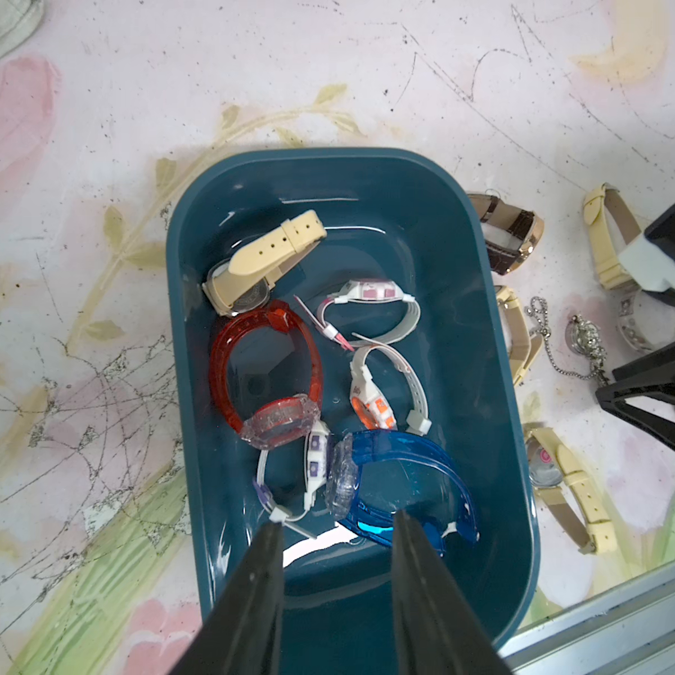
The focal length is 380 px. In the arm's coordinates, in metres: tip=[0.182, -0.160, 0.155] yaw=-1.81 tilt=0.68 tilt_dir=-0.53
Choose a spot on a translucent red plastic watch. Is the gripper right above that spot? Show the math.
Translucent red plastic watch: pixel (284, 420)
Where the gripper would land: (287, 460)
Error right in the picture ≈ -0.007 m
Error up in the picture ≈ 0.024 m
Picture right, in the arm's axes = (cos(yaw), sin(yaw)) = (cos(-1.81), sin(-1.81)) = (-0.237, -0.972)
Picture up, in the arm's axes = (-sin(yaw), cos(yaw)) = (0.972, -0.237)
Move = error right × picture right + error up × picture up = -0.007 × (-0.237, -0.972) + 0.024 × (0.972, -0.237) = (0.025, 0.001) m
Goal = tip + move = (0.182, -0.160) + (0.025, 0.001) = (0.207, -0.159) m
Distance to move = √(0.025² + 0.001²) = 0.025 m
Lined up (within 0.02 m)? 0.025 ≥ 0.02, so no
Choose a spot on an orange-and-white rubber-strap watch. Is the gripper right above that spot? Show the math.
Orange-and-white rubber-strap watch: pixel (367, 397)
Where the gripper would land: (287, 460)
Error right in the picture ≈ 0.042 m
Error up in the picture ≈ 0.035 m
Picture right, in the arm's axes = (cos(yaw), sin(yaw)) = (cos(-1.81), sin(-1.81)) = (-0.237, -0.972)
Picture up, in the arm's axes = (-sin(yaw), cos(yaw)) = (0.972, -0.237)
Move = error right × picture right + error up × picture up = 0.042 × (-0.237, -0.972) + 0.035 × (0.972, -0.237) = (0.024, -0.049) m
Goal = tip + move = (0.182, -0.160) + (0.024, -0.049) = (0.206, -0.209) m
Distance to move = √(0.024² + (-0.049)²) = 0.055 m
Lined up (within 0.02 m)? 0.055 ≥ 0.02, so no
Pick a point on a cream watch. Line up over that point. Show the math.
Cream watch: pixel (239, 282)
Where the gripper would land: (287, 460)
Error right in the picture ≈ -0.032 m
Error up in the picture ≈ 0.093 m
Picture right, in the arm's axes = (cos(yaw), sin(yaw)) = (cos(-1.81), sin(-1.81)) = (-0.237, -0.972)
Picture up, in the arm's axes = (-sin(yaw), cos(yaw)) = (0.972, -0.237)
Move = error right × picture right + error up × picture up = -0.032 × (-0.237, -0.972) + 0.093 × (0.972, -0.237) = (0.098, 0.009) m
Goal = tip + move = (0.182, -0.160) + (0.098, 0.009) = (0.280, -0.151) m
Distance to move = √(0.098² + 0.009²) = 0.098 m
Lined up to begin with (within 0.02 m)? 0.098 ≥ 0.02, so no
